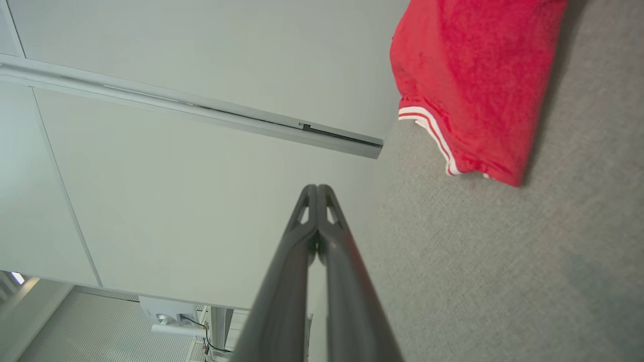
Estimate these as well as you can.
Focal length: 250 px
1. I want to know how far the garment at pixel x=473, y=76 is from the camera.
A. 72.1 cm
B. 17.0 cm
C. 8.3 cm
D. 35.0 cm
B
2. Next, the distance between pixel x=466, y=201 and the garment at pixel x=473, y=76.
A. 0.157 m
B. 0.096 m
B
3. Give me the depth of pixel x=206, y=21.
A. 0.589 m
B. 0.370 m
A
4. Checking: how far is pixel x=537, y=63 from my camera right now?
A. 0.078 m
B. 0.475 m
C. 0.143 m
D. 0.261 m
C
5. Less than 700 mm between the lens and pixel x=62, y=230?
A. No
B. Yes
A
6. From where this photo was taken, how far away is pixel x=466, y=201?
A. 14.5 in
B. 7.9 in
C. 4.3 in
B
